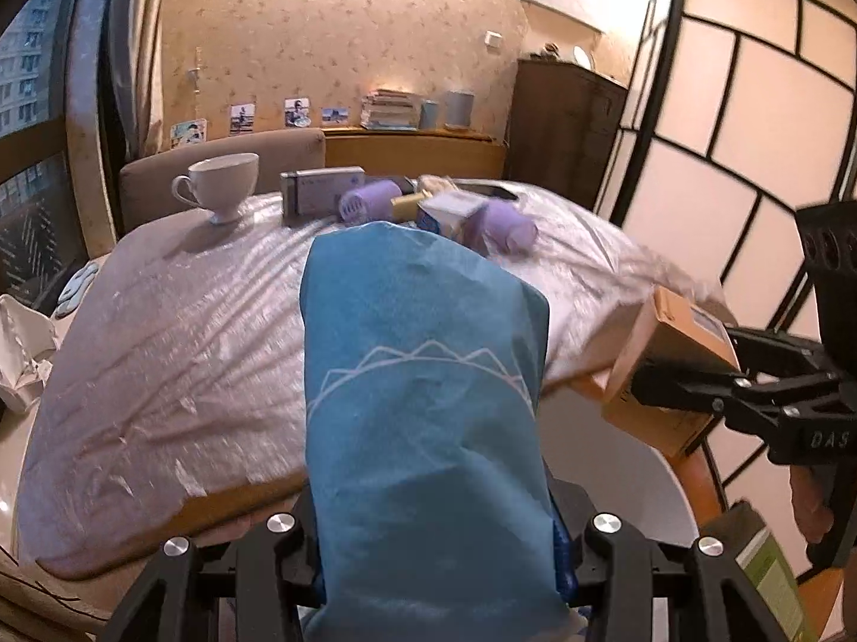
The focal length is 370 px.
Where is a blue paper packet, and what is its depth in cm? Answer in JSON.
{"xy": [421, 397], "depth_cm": 7.9}
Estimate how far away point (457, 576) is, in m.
0.069
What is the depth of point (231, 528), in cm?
13.0
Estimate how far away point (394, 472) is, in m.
0.073
